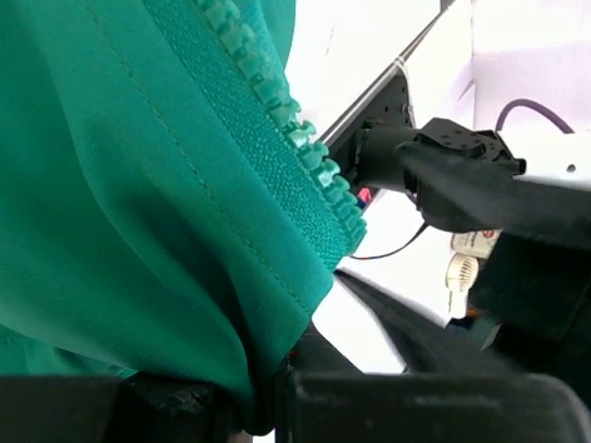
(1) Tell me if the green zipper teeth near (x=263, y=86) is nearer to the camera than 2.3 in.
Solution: no
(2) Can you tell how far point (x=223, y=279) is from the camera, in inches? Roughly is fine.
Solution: Maybe 3 in.
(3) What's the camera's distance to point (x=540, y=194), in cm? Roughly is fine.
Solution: Point (x=540, y=194) sits about 19 cm away.
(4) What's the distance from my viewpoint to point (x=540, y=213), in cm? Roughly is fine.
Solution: I'd say 19 cm.
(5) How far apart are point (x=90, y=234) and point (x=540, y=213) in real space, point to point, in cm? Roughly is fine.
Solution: Looks like 17 cm.
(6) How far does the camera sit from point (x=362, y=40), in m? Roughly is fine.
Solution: Depth: 0.47 m.
